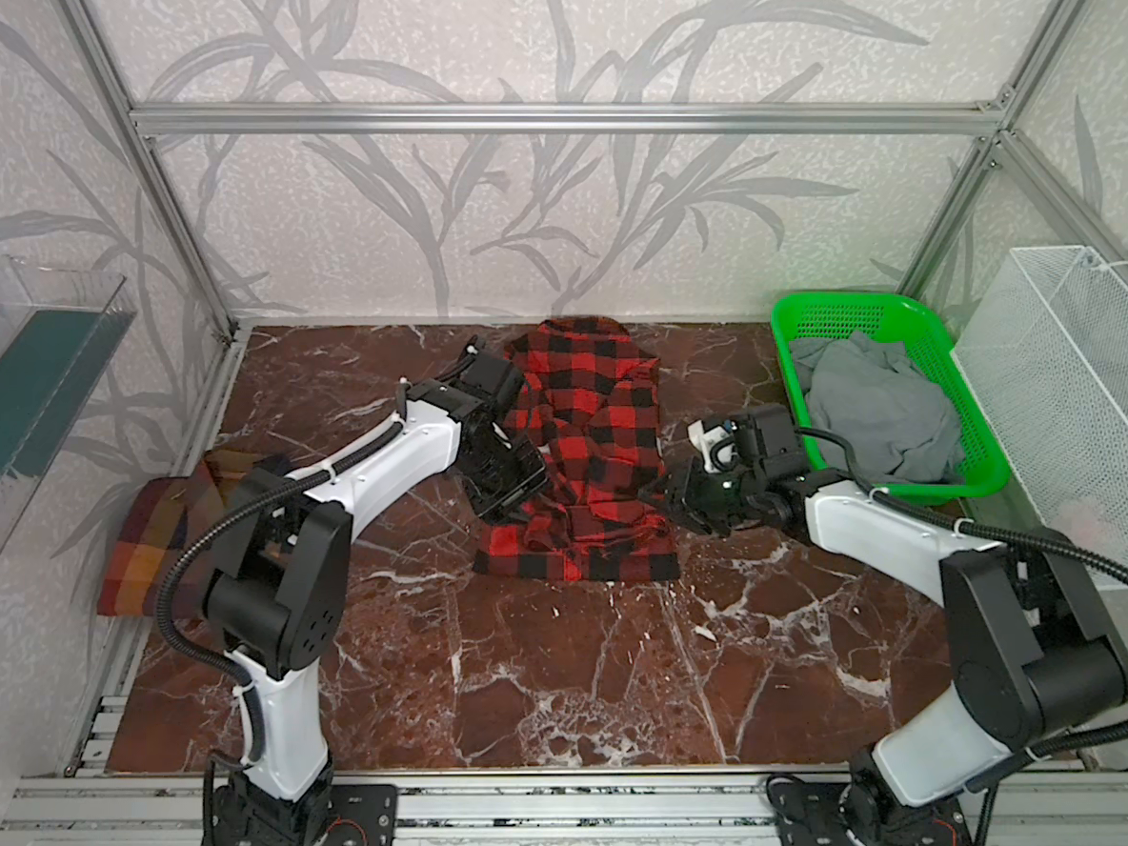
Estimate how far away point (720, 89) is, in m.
0.97
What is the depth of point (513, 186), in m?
1.09
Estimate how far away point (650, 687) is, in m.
0.85
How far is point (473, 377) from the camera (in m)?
0.78
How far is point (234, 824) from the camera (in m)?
0.75
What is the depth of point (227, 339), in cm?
126.8
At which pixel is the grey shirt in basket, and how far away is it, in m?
(876, 407), 1.064 m
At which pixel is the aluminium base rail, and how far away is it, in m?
(415, 825), 0.771 m
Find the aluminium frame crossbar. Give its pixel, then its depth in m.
(152, 123), 0.960 m
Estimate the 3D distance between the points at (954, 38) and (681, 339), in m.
0.57
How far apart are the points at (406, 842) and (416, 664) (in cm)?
18.6
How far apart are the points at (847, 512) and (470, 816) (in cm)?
52.4
